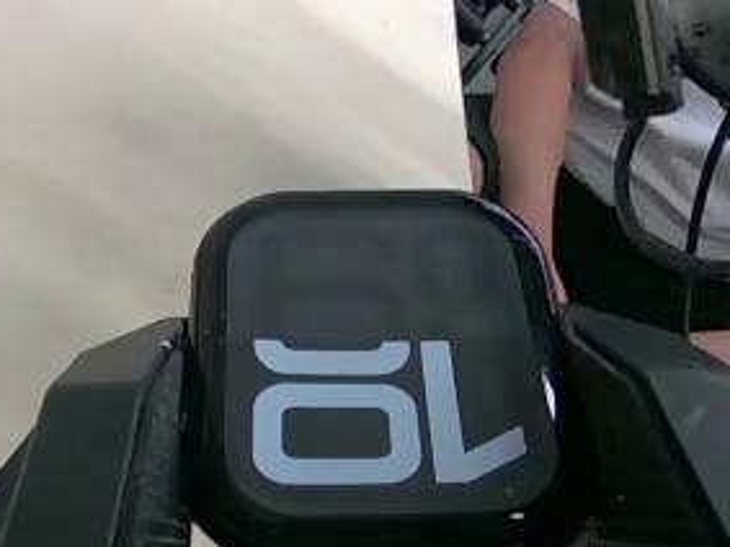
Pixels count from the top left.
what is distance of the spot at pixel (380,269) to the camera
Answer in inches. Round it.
The camera is 4 inches from the spot at pixel (380,269).
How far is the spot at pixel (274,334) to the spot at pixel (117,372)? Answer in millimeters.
About 14 millimeters apart.
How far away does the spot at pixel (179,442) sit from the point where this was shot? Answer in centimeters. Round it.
It's about 9 centimeters away.
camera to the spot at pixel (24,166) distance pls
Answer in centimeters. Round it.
The spot at pixel (24,166) sits about 26 centimeters away.
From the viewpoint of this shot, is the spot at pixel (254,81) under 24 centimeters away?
no
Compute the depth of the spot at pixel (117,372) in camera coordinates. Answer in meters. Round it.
Maybe 0.09 meters.
